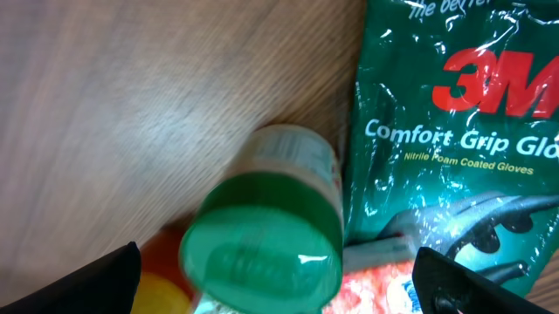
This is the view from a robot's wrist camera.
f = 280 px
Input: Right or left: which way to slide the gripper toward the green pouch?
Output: right
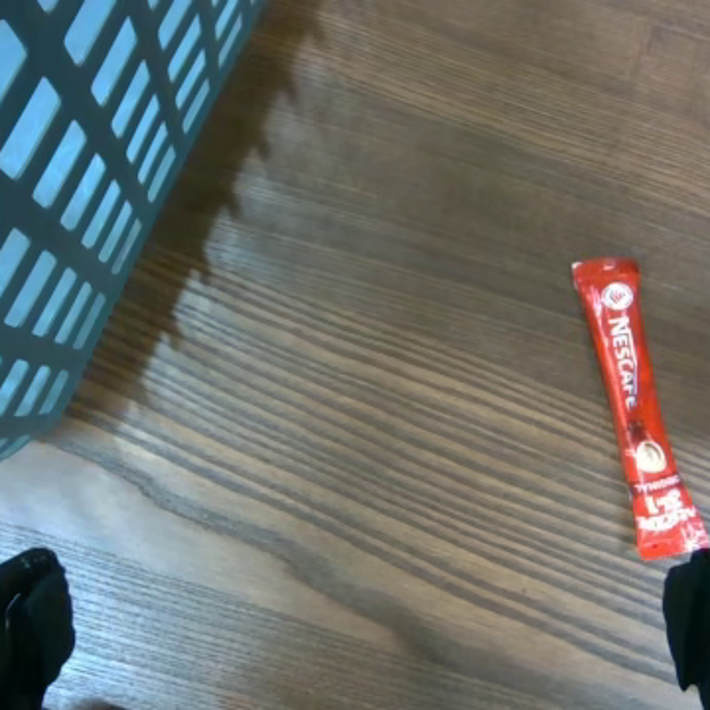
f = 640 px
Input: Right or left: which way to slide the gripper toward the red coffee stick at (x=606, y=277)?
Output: right
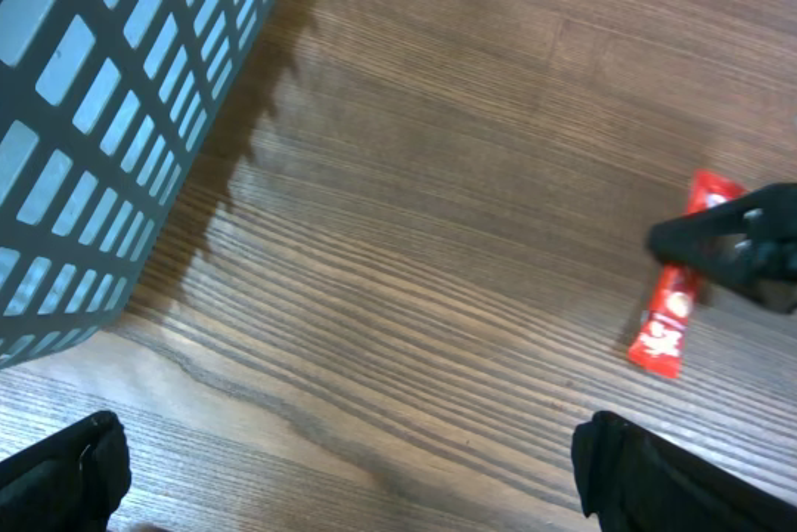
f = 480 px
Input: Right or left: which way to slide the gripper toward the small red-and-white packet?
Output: right
